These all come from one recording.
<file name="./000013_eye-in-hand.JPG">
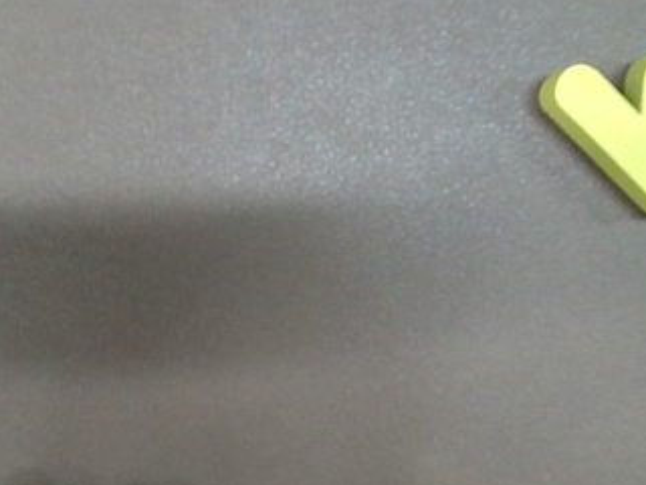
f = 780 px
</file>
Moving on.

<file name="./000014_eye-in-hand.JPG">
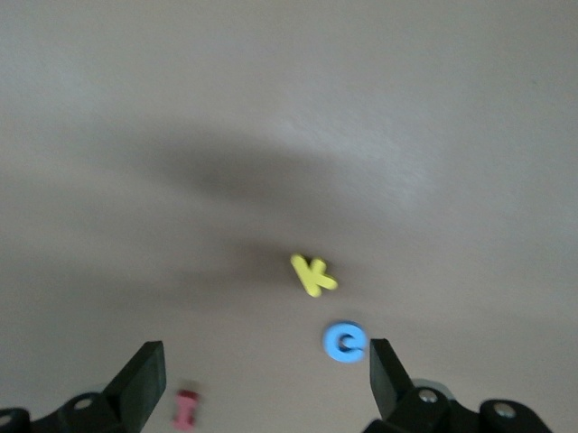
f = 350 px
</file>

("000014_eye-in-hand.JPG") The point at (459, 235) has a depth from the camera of 0.253 meters.
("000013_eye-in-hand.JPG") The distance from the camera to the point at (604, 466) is 0.148 meters.
